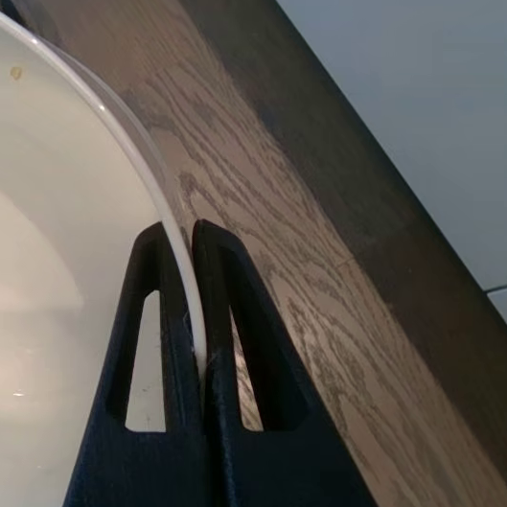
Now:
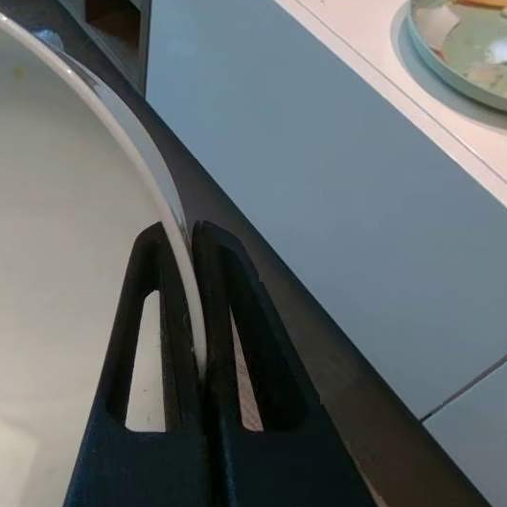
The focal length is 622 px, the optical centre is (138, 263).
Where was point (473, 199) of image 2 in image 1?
out of view
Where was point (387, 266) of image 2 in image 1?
[479, 113]
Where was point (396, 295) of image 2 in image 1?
[483, 149]
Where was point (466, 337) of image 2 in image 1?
out of view
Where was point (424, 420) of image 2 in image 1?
[487, 286]
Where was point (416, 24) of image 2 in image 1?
out of view
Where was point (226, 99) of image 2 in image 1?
out of view
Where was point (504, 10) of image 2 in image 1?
out of view
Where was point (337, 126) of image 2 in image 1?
out of view
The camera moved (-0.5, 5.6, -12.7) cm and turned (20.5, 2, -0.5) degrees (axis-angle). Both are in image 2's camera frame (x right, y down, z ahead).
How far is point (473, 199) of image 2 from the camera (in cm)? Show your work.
Match in image 1: out of view, so can't triangulate
Estimated depth ≈ 48.7 cm
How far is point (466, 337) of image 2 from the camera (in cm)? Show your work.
Match in image 1: out of view, so can't triangulate
Estimated depth ≈ 55.8 cm
